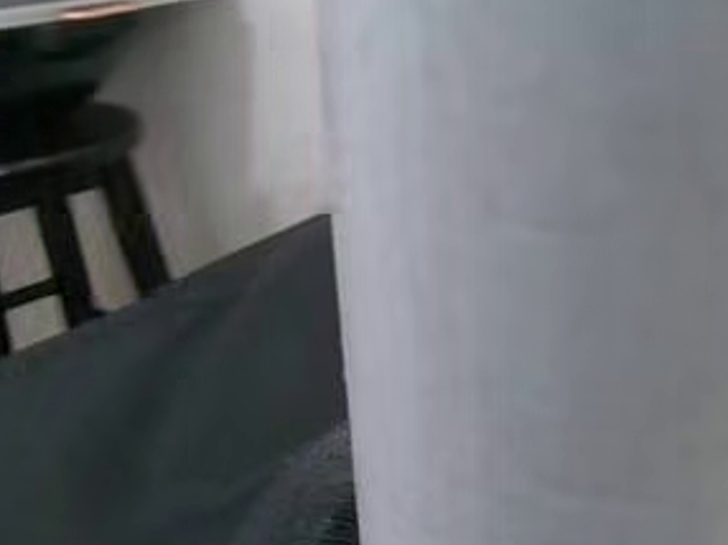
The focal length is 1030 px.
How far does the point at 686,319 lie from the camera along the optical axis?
0.05 m

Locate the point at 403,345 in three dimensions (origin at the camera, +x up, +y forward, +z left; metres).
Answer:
(-0.004, 0.054, -0.002)

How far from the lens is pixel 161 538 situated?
36.0cm

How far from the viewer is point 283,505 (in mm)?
74

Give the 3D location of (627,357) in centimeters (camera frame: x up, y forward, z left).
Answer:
(-0.4, 4.9, -1.3)

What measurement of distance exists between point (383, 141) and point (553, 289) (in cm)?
1.2

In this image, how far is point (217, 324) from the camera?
1.684ft

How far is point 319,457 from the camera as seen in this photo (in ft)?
0.26

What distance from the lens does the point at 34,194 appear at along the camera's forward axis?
1019mm

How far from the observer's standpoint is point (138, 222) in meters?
1.08

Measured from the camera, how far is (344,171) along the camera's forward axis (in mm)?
57

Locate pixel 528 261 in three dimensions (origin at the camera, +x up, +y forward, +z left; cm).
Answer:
(0.0, 5.0, -0.8)

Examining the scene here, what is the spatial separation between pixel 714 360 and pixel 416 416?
0.62 inches

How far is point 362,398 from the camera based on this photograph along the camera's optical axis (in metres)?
0.06
